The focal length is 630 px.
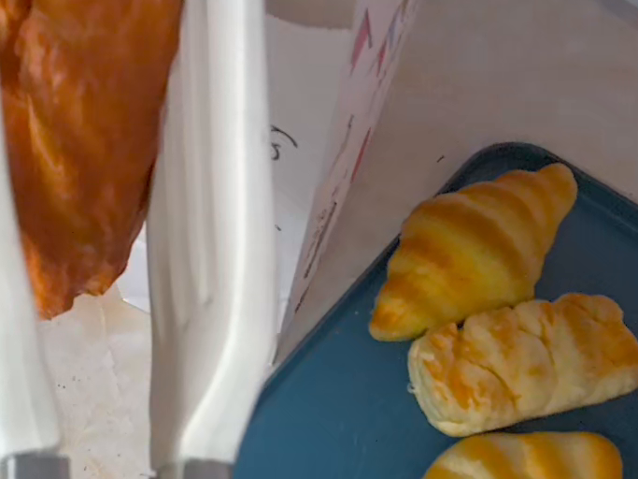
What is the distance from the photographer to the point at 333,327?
42.7 centimetres

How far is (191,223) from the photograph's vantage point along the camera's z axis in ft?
0.286

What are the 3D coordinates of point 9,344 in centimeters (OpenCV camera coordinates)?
(-3.2, 1.0, 6.0)

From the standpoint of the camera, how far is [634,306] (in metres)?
0.455

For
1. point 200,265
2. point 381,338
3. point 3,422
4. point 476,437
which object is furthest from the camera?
point 381,338

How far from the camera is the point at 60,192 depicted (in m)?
0.089

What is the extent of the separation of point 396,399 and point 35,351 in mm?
366

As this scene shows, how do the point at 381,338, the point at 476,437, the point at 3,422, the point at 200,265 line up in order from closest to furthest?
the point at 3,422 → the point at 200,265 → the point at 476,437 → the point at 381,338

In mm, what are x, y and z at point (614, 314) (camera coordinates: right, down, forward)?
(149, 42, 406)

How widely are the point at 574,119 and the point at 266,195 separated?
47.4 centimetres

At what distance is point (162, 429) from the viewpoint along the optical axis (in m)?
0.078

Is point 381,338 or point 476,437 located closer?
point 476,437

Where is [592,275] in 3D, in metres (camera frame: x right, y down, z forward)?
(0.157, 0.026, 0.462)

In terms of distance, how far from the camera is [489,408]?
372 millimetres

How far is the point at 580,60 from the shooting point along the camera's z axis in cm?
54.4

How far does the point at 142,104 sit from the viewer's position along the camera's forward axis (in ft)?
0.315

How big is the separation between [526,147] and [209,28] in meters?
0.428

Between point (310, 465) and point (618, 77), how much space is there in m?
0.334

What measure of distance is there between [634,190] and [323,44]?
1.201ft

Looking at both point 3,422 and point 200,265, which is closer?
point 3,422

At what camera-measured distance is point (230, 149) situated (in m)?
0.082

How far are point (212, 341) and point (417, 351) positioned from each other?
335 mm

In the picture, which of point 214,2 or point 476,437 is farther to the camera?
point 476,437
